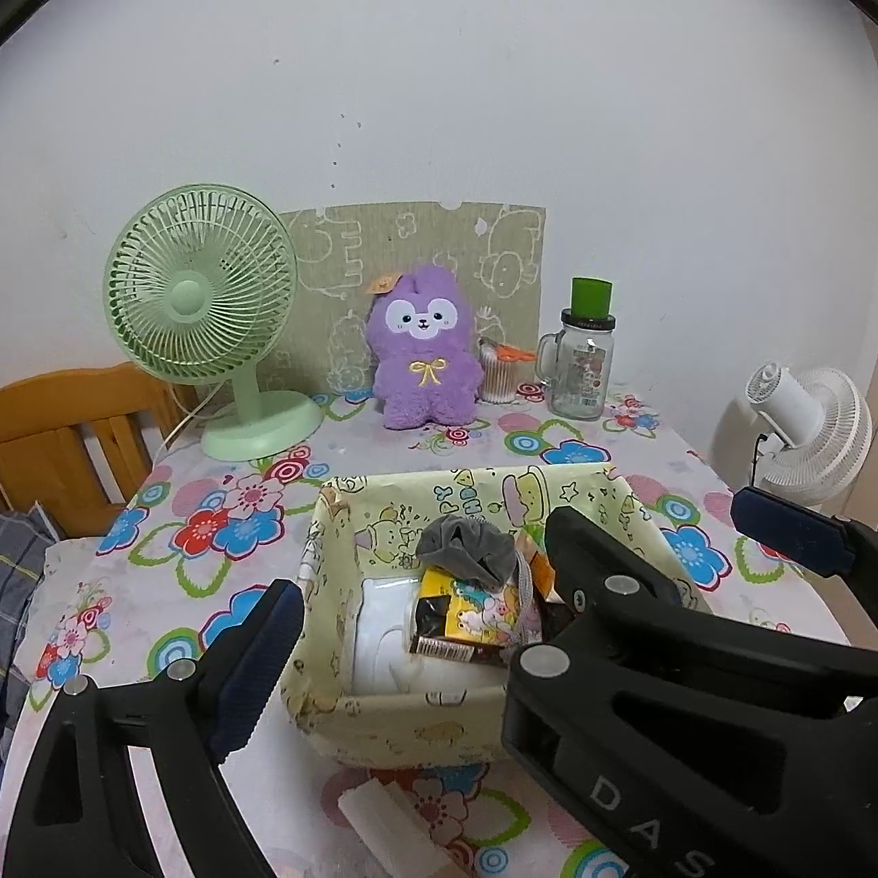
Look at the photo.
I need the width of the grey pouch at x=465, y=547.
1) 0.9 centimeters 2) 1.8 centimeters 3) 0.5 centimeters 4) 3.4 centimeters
4) 3.4 centimeters
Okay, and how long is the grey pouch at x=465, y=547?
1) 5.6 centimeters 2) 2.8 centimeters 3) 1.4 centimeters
1) 5.6 centimeters
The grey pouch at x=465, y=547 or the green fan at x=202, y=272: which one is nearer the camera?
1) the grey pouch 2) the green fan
1) the grey pouch
